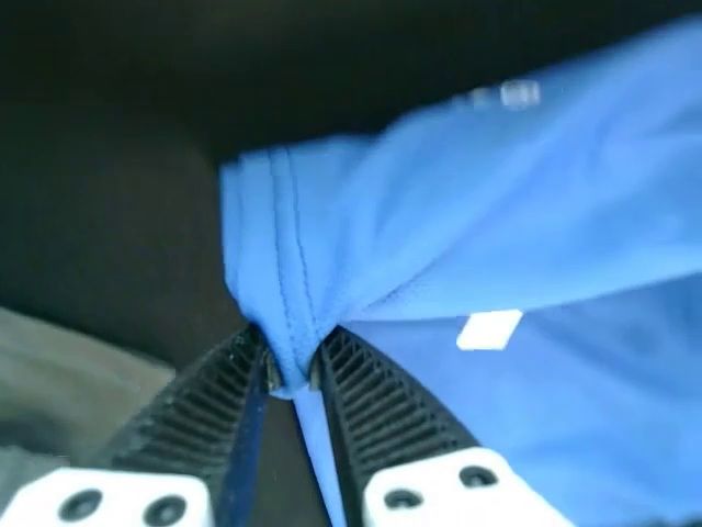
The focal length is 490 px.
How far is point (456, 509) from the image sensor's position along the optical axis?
0.07 meters

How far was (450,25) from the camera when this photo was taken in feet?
0.63

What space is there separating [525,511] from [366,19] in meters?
0.17

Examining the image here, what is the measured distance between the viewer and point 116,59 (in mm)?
187

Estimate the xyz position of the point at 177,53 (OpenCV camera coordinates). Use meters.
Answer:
(-0.065, -0.079, 0.187)

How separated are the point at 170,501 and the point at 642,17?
0.745 feet

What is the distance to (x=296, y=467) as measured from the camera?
240 millimetres

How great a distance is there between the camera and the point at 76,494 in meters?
0.07

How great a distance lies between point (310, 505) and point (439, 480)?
0.616 ft

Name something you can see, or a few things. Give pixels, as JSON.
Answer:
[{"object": "blue shirt", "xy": [527, 220]}]

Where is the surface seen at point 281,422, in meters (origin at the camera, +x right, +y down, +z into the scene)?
(-0.033, 0.075, 0.235)

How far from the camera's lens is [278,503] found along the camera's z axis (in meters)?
0.24

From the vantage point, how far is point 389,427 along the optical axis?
9.1 centimetres

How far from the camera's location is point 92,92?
0.623ft
